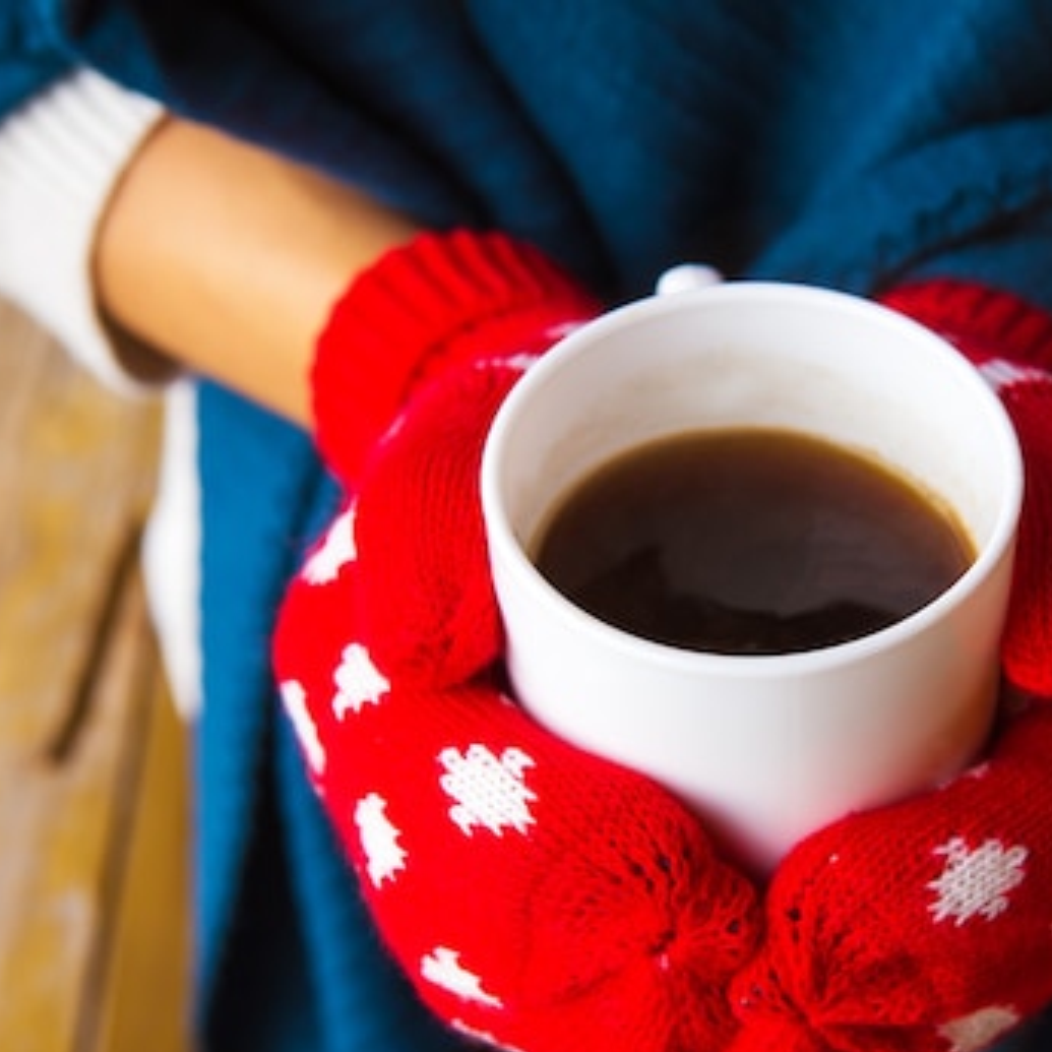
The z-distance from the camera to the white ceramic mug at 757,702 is 46.2 cm.
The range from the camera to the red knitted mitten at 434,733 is 49.6 cm.
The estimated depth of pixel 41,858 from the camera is 82.5 cm.
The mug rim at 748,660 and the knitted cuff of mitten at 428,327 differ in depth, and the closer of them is the mug rim.
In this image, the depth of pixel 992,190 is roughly 57.6 cm.
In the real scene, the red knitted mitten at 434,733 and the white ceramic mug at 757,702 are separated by 6.4 cm, point to point.
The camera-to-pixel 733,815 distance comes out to 49.2 cm.
